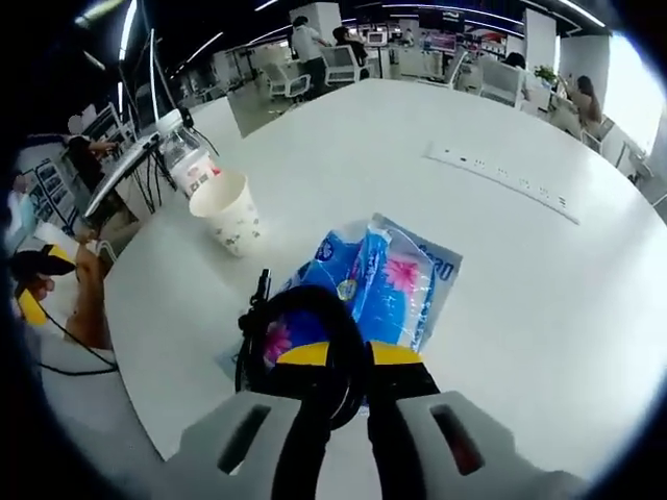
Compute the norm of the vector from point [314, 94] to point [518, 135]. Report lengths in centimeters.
291.7 cm.
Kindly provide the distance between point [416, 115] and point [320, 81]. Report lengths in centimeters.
275.8 cm.
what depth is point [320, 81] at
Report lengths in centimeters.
239.0 cm.
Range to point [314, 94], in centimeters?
251.1 cm.
